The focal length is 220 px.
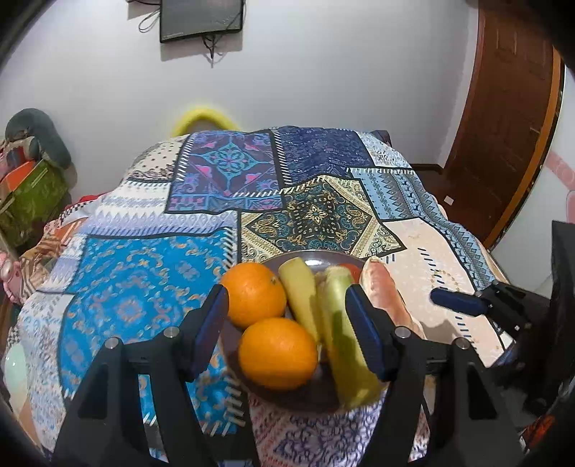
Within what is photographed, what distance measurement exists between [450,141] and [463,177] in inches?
14.49

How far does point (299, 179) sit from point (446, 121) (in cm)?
198.5

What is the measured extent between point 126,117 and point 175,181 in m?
0.965

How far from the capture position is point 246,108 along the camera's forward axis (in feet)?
3.431

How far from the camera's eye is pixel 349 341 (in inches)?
5.71

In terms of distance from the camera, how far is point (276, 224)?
0.331m

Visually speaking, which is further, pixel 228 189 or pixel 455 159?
pixel 455 159

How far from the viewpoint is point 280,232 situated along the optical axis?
32.1 cm

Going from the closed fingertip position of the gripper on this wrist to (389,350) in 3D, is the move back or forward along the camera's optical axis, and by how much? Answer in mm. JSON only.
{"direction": "back", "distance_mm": 67}

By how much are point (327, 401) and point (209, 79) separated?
4.064 ft

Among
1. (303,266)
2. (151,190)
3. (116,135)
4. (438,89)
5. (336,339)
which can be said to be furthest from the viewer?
(438,89)

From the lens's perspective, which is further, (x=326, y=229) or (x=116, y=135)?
(x=116, y=135)

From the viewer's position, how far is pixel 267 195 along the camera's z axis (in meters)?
0.379

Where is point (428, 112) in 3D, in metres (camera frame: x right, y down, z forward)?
(1.151, -0.978, 1.345)

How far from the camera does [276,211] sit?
0.351 meters

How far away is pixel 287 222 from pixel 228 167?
173 millimetres

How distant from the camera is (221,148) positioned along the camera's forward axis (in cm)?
43.1

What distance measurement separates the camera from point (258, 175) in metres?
0.414

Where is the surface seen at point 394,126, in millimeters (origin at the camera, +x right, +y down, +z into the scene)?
(793, -788, 1376)

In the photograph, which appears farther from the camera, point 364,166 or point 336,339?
point 364,166

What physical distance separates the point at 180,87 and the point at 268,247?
1.058 meters

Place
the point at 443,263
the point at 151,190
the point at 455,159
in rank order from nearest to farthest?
the point at 443,263
the point at 151,190
the point at 455,159

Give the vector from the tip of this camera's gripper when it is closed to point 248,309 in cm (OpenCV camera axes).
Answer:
(-3.3, 3.0, 4.3)

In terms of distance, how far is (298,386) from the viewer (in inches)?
5.63

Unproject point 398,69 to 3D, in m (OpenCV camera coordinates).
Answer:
(0.735, -1.089, 1.040)

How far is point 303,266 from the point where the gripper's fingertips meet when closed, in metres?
0.109

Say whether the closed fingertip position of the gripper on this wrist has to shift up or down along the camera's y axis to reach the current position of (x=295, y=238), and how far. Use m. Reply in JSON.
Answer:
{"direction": "up", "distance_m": 0.025}
